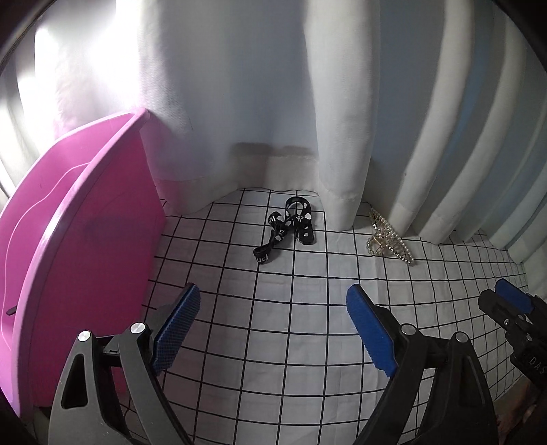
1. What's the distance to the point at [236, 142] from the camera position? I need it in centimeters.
roughly 30.1 cm
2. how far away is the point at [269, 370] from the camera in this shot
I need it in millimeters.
roughly 196 mm
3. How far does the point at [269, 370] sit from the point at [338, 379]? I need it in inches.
roughly 3.2 in
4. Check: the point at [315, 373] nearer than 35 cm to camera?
yes
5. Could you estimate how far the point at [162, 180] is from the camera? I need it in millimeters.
roughly 280 mm
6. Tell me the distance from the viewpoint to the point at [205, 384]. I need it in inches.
roughly 7.1 in
